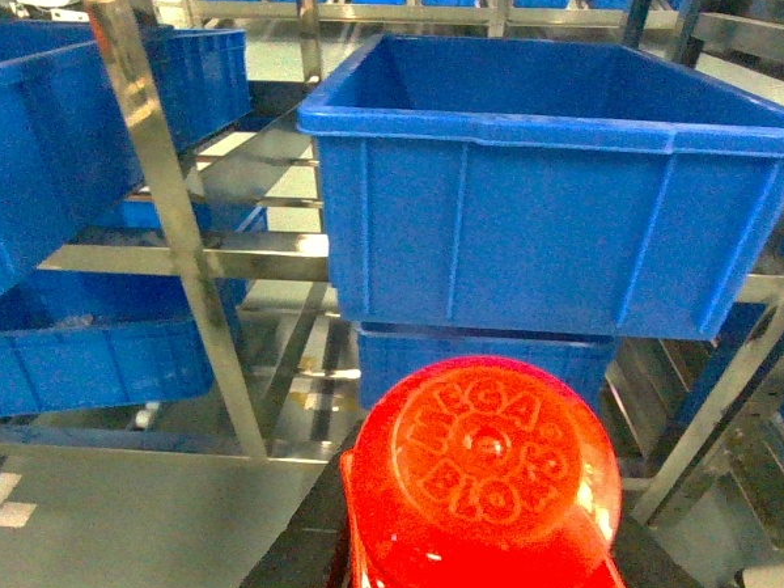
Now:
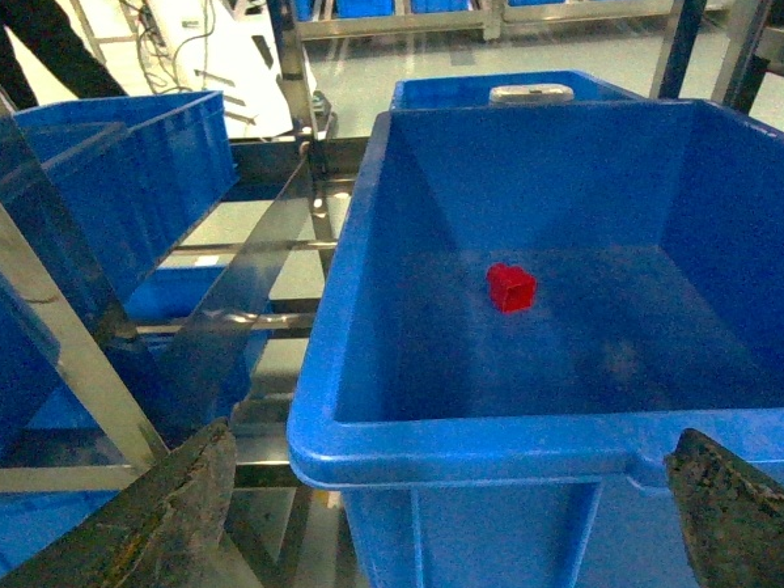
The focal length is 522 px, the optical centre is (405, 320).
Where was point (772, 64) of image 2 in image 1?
[707, 45]
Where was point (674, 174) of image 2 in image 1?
[604, 109]
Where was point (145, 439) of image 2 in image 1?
[184, 223]
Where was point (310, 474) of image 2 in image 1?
[308, 128]
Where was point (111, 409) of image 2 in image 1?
[164, 190]
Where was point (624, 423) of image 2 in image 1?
[477, 112]
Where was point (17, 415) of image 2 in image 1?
[85, 213]
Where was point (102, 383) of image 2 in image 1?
[162, 165]
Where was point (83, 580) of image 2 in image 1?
on the gripper
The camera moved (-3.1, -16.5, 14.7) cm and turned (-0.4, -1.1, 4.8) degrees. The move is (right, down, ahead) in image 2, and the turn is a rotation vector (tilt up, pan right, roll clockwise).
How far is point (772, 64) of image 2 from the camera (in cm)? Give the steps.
In image 1: (707, 45)
Lens distortion: small
With the camera's turn undone = (707, 45) rotated by (0.4, 1.1, -4.8) degrees = (697, 12)
Disparity in x = 697 - 772 = -75 px
Pixels from centre = 697 - 405 = 292 px
Depth = (focal length * move right - pixels from centre * move ahead) / disparity = (522 * (-3.1) - 292 * 14.7) / (-75) = (-1618.2 - 4292.4) / (-75) = -5910.6 / (-75) = 78.8 cm
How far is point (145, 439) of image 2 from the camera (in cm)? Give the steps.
In image 1: (184, 223)
Lens distortion: small
With the camera's turn undone = (184, 223) rotated by (0.4, 1.1, -4.8) degrees = (188, 238)
Disparity in y = 238 - 439 = -201 px
Pixels from centre = 238 - 320 = -82 px
Depth = (focal length * move down - pixels from centre * move ahead) / disparity = (522 * (-16.5) - (-82) * 14.7) / (-201) = (-8613 - (-1205.4)) / (-201) = -7407.6 / (-201) = 36.9 cm
